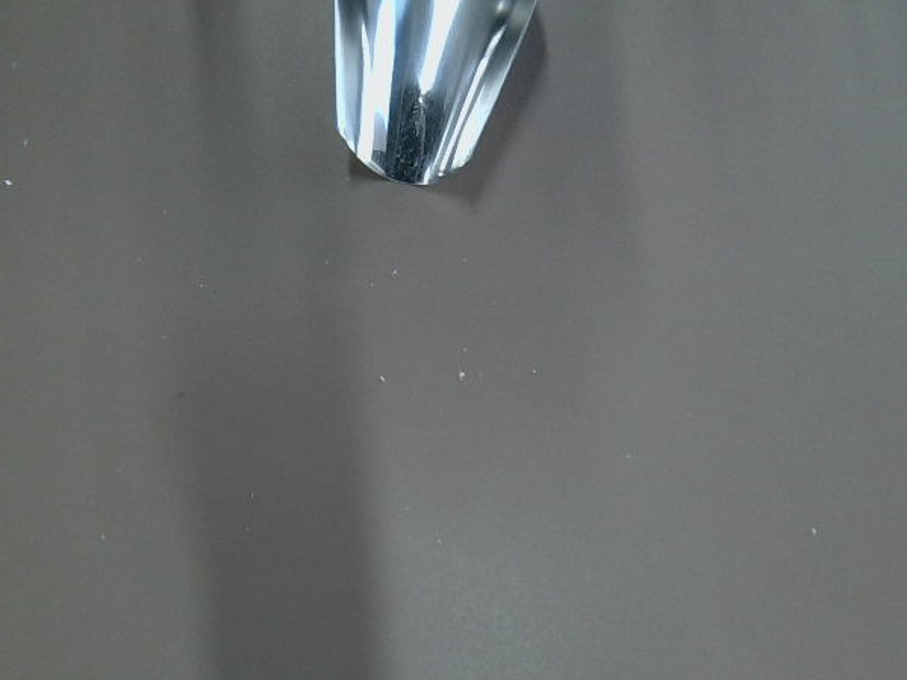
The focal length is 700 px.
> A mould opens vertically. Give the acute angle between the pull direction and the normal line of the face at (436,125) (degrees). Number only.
12
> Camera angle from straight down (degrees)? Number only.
2
